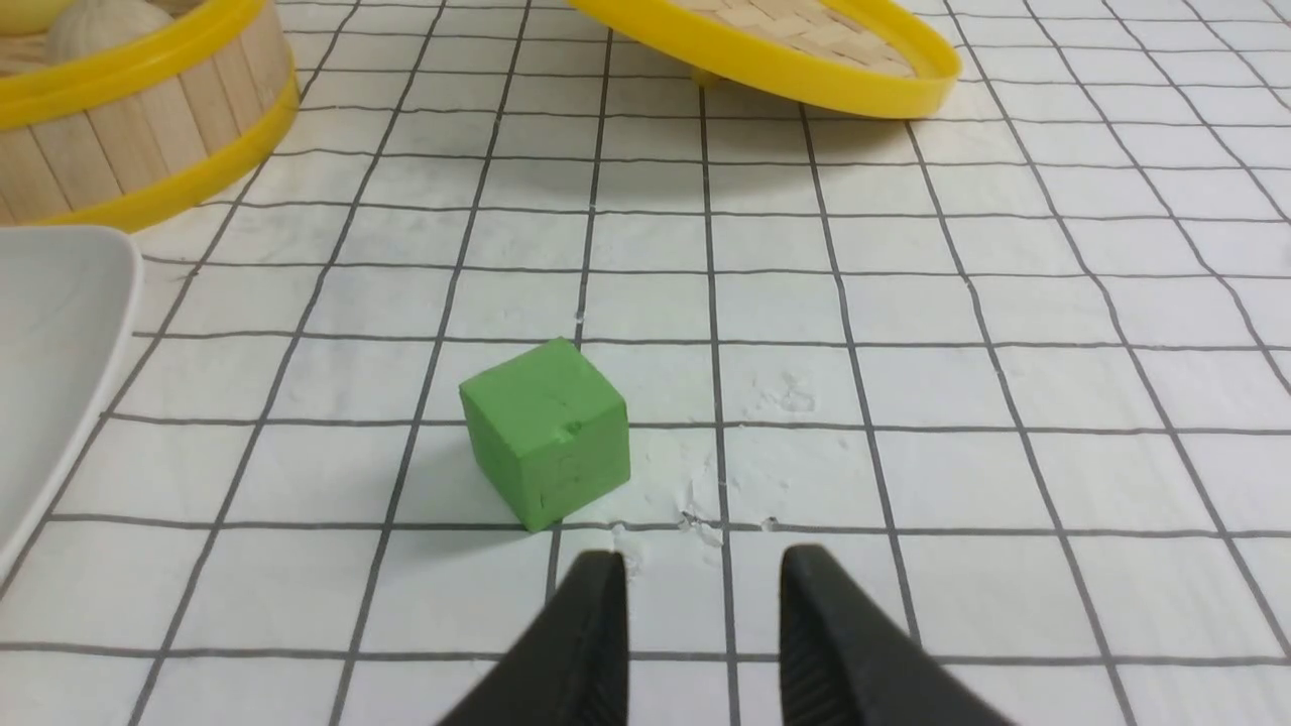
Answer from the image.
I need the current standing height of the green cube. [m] about 0.036 m
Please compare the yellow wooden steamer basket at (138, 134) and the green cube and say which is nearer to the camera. the green cube
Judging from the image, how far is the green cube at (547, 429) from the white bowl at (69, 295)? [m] about 0.192 m
